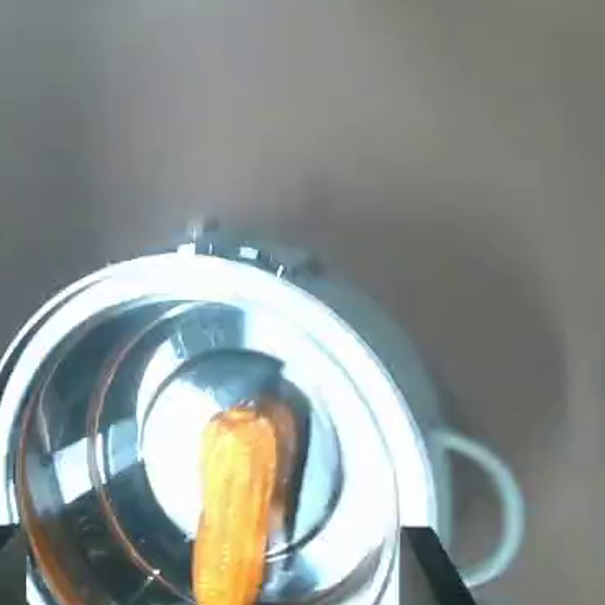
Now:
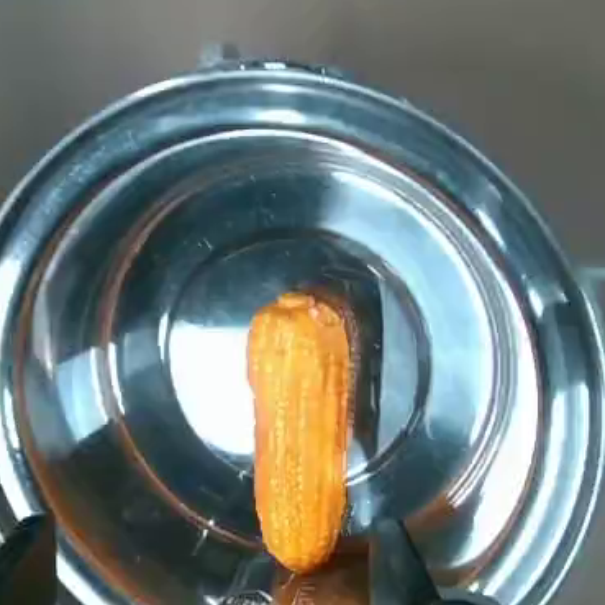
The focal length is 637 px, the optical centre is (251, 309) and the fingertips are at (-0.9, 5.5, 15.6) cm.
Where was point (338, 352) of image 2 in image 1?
[266, 460]
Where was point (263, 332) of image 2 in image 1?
[212, 436]
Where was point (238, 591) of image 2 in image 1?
out of view
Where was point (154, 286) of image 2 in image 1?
[137, 383]
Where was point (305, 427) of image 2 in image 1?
[234, 514]
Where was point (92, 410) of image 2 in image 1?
[78, 469]
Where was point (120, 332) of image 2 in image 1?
[106, 416]
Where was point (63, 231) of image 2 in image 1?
[65, 348]
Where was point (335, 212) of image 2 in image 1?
[283, 347]
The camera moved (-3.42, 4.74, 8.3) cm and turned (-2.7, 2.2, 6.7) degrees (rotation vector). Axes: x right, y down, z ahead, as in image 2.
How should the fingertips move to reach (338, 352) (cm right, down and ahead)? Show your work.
In image 1: (266, 460)
Lens distortion: small
Corrected for the turn = (266, 460) rotated by (2.7, -2.2, -6.7) degrees = (257, 427)
Parallax in x = 257 − 338 = -81 px
Pixels from centre = 257 − 251 = 6 px
Depth = (focal length × move right − pixels from centre × move ahead) ÷ parallax = (637 × (-3.42) − 6 × 8.3) ÷ (-81) = (-2178.54 − 49.8) ÷ (-81) = -2228.34 ÷ (-81) = 27.5 cm
Right of the camera = (x − centre x) × depth ÷ focal length = (338 − 251) × 27.5 ÷ 637 = 3.8 cm
Down from the camera = (y − centre y) × depth ÷ focal length = (352 − 309) × 27.5 ÷ 637 = 1.9 cm
From the fingertips = (right, down, depth) − fingertips = (3.8, 1.9, 27.5) − (-0.9, 5.5, 15.6) = (4.7, -3.6, 11.9) cm
Between the fingers? no
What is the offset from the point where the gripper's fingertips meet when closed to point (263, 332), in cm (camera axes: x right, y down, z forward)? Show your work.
In image 1: (212, 436)
Lens distortion: small
Corrected for the turn = (212, 436) rotated by (2.7, -2.2, -6.7) degrees = (201, 410)
Parallax in y = 410 − 332 = 78 px
Pixels from centre = 410 − 309 = 101 px
Depth = (focal length × move down − pixels from centre × move ahead) ÷ parallax = (637 × 4.74 − 101 × 8.3) ÷ 78 = (3019.38 − 838.3) ÷ 78 = 2181.08 ÷ 78 = 28.0 cm
Right of the camera = (x − centre x) × depth ÷ focal length = (263 − 251) × 28.0 ÷ 637 = 0.5 cm
Down from the camera = (y − centre y) × depth ÷ focal length = (332 − 309) × 28.0 ÷ 637 = 1.0 cm
From the fingertips = (right, down, depth) − fingertips = (0.5, 1.0, 28.0) − (-0.9, 5.5, 15.6) = (1.4, -4.5, 12.4) cm
Between the fingers? no
